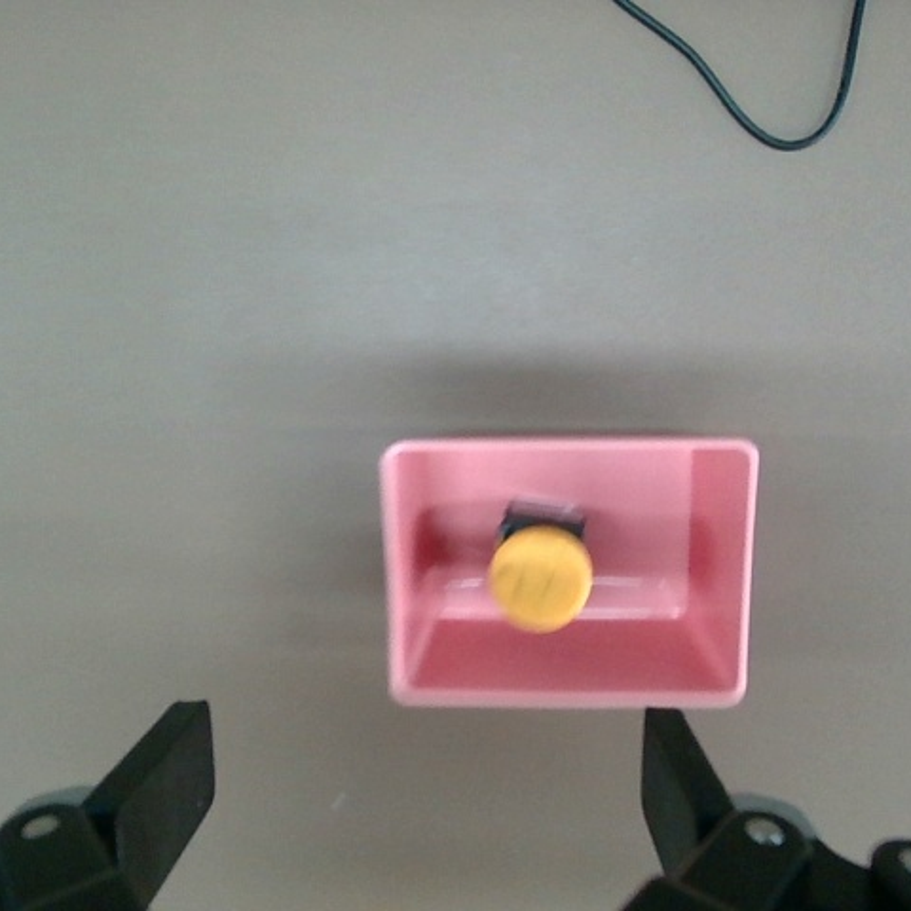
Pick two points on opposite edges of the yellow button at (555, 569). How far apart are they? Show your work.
Real span: about 3.9 cm
Edges: (491, 559), (592, 576)
Apparent span = sqrt((592 - 491)^2 + (576 - 559)^2) = 102 px
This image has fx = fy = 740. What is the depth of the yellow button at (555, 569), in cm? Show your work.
Depth = focal length * real span / apparent span = 740 * 3.9 / 102 = 28.3 cm
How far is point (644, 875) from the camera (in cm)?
39.2
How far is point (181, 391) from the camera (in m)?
0.36
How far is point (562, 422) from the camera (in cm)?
35.3
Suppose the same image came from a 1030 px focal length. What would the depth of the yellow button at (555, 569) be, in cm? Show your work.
Depth = focal length * real span / apparent span = 1030 * 3.9 / 102 = 39.4 cm
